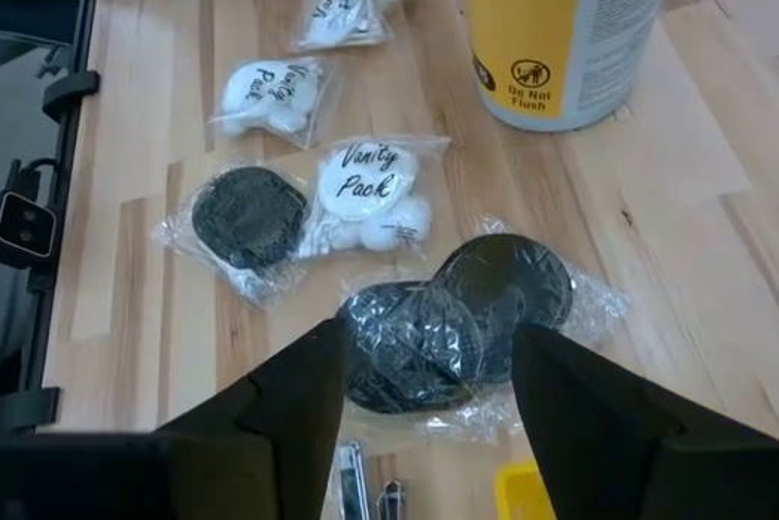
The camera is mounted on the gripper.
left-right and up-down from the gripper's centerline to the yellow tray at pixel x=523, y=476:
right by 50mm; down by 109mm
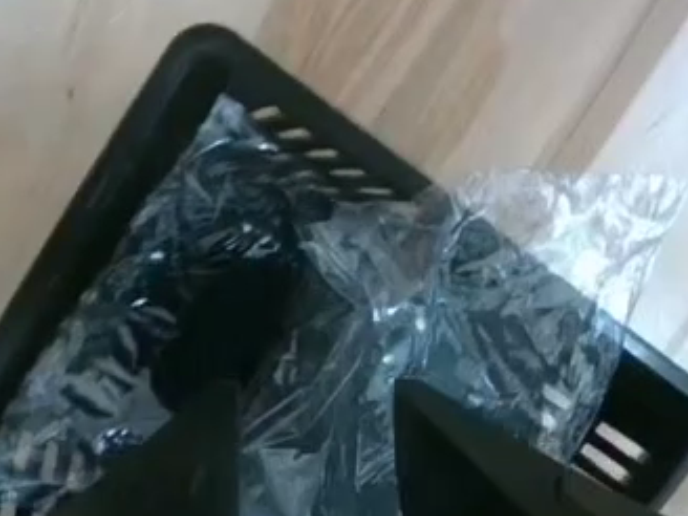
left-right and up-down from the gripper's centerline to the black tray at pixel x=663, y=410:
right by 87mm; down by 28mm
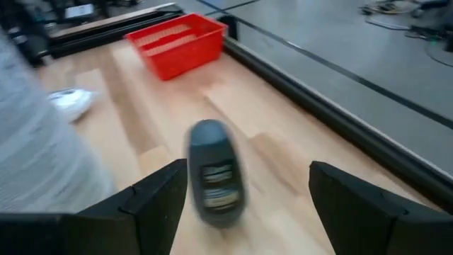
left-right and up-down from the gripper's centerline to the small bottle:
left by 19mm; down by 26mm
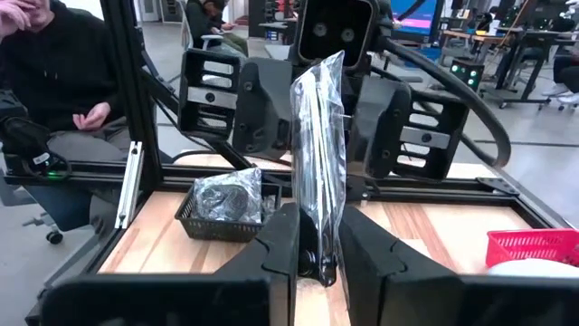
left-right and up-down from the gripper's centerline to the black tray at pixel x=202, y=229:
left by 146mm; down by 197mm
